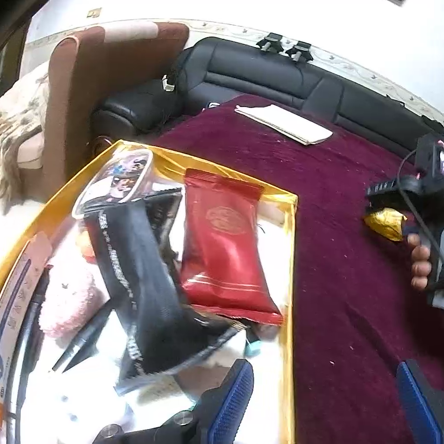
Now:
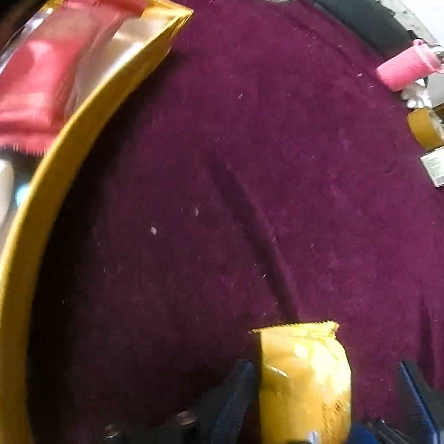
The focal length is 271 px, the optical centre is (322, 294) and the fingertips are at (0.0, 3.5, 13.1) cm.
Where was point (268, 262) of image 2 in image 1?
[396, 369]
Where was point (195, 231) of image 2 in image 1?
[354, 358]
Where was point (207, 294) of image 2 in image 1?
[370, 395]
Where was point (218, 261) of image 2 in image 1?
[370, 374]
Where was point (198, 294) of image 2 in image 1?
[365, 395]
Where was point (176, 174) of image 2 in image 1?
[332, 325]
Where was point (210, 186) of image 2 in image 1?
[352, 328]
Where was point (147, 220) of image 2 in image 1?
[326, 357]
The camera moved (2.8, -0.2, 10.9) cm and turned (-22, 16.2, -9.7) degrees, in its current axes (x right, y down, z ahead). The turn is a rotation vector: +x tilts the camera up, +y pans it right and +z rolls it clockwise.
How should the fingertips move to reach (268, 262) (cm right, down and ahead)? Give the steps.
Match in image 1: (396, 369)
Lens distortion: too large to triangulate
Depth by eye: about 16.9 cm
Right of the camera = (x - centre x) * depth / focal length = (268 - 322) * 16.9 / 271 = -3.4 cm
Down from the camera = (y - centre y) * depth / focal length = (262 - 294) * 16.9 / 271 = -2.0 cm
Offset = (right, down, depth) - fingertips = (-3.4, -2.0, 16.9) - (0.0, 3.5, 13.1) = (-3.4, -5.5, 3.8) cm
Between the fingers? no
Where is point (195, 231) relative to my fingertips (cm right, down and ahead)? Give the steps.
Match in image 1: (354, 358)
Lens distortion: too large to triangulate
Depth by eye: about 13.7 cm
Right of the camera: about -7.1 cm
Down from the camera: about -3.6 cm
Offset = (right, down, depth) - fingertips = (-7.1, -3.6, 13.7) - (0.0, 3.5, 13.1) = (-7.1, -7.1, 0.6) cm
Between the fingers? no
